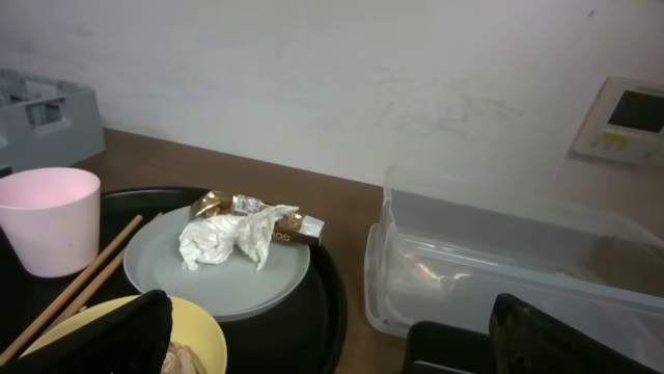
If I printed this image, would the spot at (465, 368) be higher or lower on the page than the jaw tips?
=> lower
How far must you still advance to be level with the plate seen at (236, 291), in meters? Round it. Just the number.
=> 0.19
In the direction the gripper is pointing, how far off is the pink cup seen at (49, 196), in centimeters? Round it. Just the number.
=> 21
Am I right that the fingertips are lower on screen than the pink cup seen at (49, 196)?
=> yes
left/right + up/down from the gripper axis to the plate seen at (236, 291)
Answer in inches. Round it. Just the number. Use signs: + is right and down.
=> (-4, 6)
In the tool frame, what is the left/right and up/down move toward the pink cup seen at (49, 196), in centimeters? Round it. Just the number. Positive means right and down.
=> (-27, 7)
